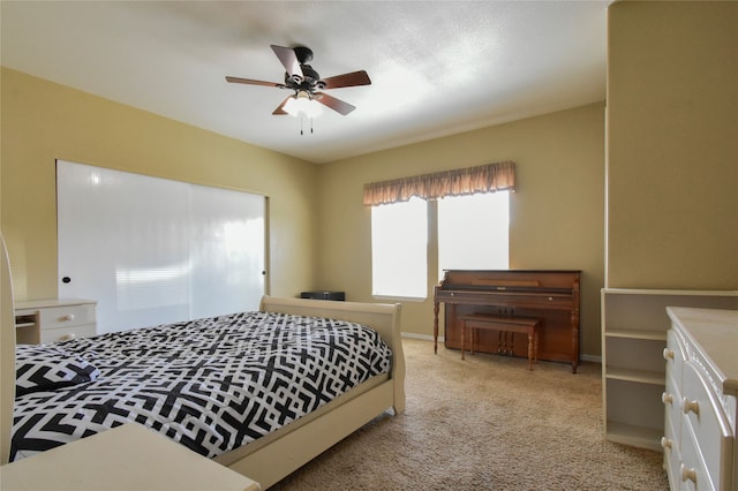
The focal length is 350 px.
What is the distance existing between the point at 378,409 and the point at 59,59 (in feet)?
11.0

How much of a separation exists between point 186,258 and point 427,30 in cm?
322

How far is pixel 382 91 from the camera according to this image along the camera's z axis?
317cm

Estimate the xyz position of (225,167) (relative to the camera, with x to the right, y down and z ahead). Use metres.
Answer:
(-1.72, -0.93, 4.25)

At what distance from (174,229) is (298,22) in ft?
8.35

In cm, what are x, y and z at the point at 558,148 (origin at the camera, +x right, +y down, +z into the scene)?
(197, -101, 367)

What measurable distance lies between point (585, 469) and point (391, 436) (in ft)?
3.26

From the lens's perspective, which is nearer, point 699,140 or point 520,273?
point 699,140

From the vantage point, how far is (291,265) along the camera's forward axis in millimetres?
5082

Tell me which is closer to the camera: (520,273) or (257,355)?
(257,355)

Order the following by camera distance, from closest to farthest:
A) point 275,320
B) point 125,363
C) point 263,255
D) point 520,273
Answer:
point 125,363 → point 275,320 → point 520,273 → point 263,255

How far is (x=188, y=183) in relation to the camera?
3.89 metres

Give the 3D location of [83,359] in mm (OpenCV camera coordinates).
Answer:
(-1246, 496, 1546)

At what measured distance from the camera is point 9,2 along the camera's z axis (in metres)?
2.01

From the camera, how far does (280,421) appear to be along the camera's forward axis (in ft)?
5.12

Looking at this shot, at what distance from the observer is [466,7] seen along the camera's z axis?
2119 mm

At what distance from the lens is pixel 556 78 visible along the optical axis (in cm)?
301

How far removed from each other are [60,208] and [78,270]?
545mm

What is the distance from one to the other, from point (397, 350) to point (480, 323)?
1450 mm

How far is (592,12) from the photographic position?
2.16 m

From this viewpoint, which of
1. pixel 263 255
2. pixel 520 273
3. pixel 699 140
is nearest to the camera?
pixel 699 140

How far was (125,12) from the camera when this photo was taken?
211 centimetres

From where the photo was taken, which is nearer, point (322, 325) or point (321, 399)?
point (321, 399)
